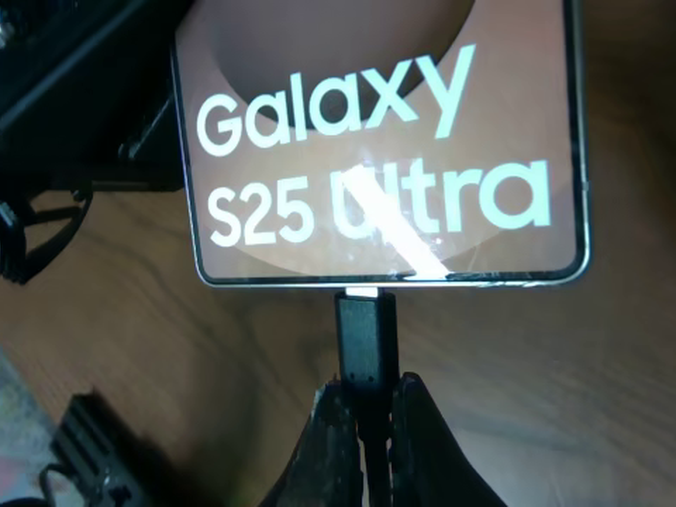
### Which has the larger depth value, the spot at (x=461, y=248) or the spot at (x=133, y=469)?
The spot at (x=133, y=469)

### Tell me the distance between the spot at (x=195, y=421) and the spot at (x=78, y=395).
Approx. 17.4 centimeters

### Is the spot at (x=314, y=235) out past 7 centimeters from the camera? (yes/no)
Yes

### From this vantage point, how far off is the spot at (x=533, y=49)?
Approx. 6.6 centimeters

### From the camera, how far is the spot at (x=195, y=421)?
Approx. 41.4 centimeters

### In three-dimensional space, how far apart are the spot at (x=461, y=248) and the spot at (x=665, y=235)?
Approx. 24.7 centimeters

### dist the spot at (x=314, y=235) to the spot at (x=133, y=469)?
Approx. 41.7 centimeters

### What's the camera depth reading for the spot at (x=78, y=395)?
Approx. 50.1 centimeters

